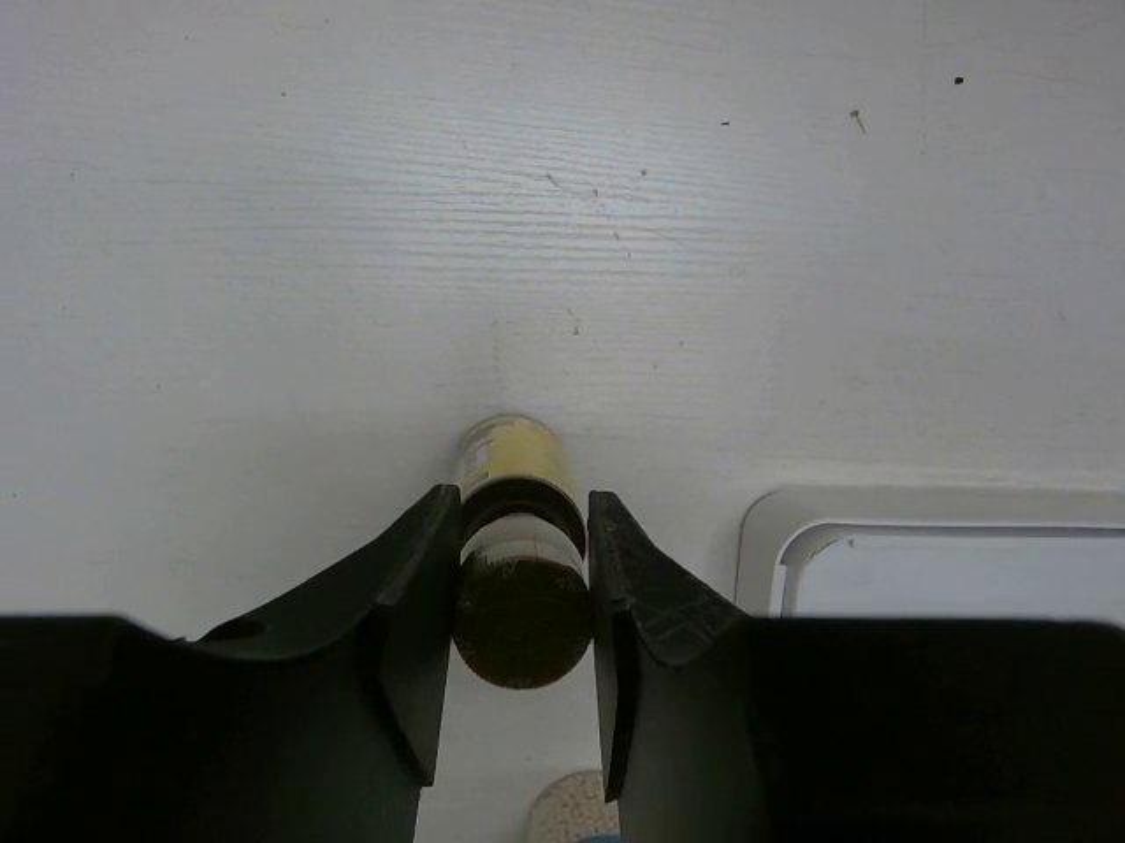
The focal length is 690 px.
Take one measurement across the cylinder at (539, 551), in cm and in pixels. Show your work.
Physical span: about 2.6 cm
Edges: (463, 551), (584, 551)
Span in the image = 584 - 463 = 121 px
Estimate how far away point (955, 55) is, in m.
0.274
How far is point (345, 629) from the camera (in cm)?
7.5
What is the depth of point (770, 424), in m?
0.290
